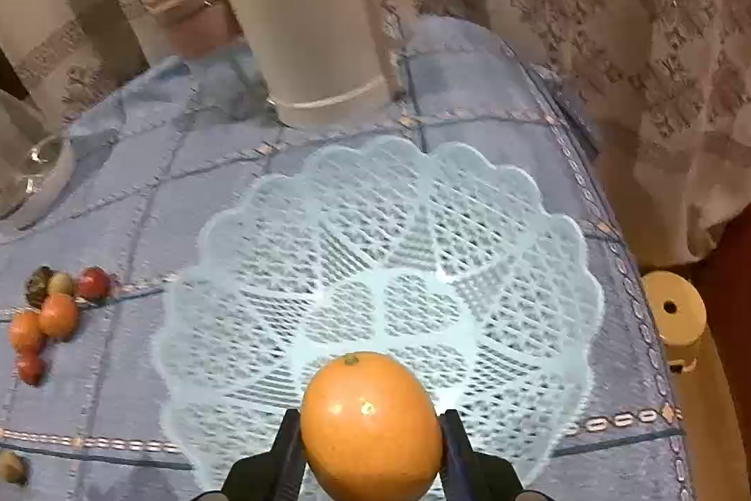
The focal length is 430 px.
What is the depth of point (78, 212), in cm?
40.3
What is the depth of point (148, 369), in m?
0.269
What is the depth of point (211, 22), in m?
0.299
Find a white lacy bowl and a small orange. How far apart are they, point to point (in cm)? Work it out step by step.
White lacy bowl: pixel (436, 262), depth: about 25.5 cm
Small orange: pixel (370, 426), depth: about 9.9 cm
Offset across the image: about 7.0 cm
Depth offset = 25.5 - 9.9 = 15.6 cm
Straight-line distance = sqrt(offset across the image^2 + depth offset^2) = sqrt(7.0^2 + 15.6^2) = 17.1 cm
